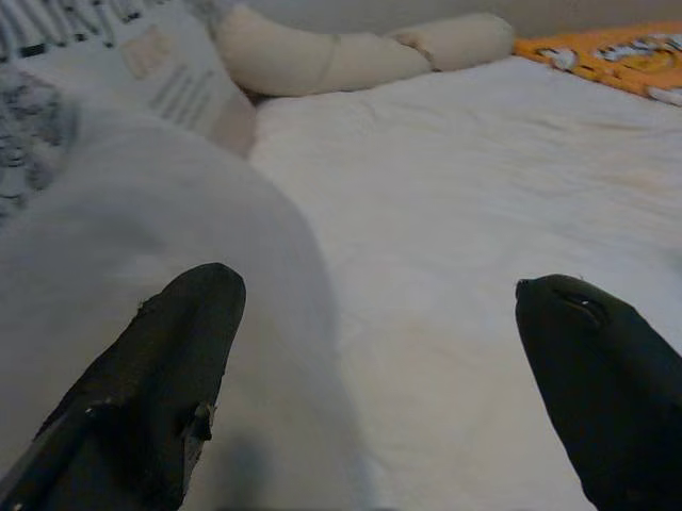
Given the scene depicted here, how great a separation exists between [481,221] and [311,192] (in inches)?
9.99

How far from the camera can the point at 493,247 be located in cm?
49.3

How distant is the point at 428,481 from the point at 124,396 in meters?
0.283

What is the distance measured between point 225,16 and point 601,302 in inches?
43.47

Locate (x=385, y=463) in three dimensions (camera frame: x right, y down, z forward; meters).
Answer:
(0.028, 0.143, 0.307)

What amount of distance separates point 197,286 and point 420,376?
30.5 centimetres

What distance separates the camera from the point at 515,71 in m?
1.003

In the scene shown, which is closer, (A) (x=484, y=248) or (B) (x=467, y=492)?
(B) (x=467, y=492)

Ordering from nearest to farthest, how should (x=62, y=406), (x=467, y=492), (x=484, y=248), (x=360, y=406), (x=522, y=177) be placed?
(x=62, y=406)
(x=467, y=492)
(x=360, y=406)
(x=484, y=248)
(x=522, y=177)

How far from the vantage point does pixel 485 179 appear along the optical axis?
0.626 meters

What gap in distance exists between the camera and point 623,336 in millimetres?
71

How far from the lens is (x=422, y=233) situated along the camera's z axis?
531 mm

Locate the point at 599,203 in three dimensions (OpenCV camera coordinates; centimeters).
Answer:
(31.9, -7.0, 54.3)

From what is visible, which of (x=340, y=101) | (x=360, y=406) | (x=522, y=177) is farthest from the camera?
(x=340, y=101)

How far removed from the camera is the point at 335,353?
0.392 metres

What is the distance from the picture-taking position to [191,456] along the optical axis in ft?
0.246

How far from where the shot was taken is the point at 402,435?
12.68 inches

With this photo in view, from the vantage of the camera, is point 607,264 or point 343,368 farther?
point 607,264

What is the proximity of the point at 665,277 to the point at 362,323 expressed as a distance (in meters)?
0.300

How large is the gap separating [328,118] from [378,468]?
0.743 metres

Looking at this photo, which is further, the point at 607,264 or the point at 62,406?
the point at 607,264

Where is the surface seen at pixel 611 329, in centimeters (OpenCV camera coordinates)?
(4.5, 1.2, 7.3)

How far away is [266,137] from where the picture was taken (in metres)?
0.864
